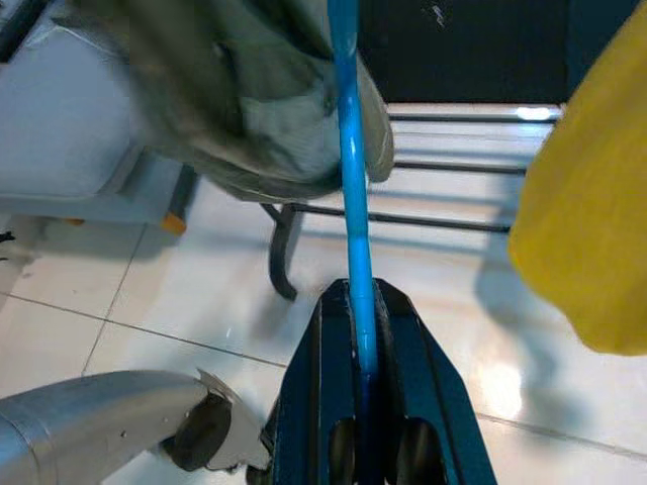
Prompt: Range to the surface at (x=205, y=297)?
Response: 90.5 centimetres

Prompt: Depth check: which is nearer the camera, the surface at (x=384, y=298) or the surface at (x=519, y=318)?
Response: the surface at (x=384, y=298)

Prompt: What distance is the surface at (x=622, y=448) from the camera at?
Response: 59.6 centimetres

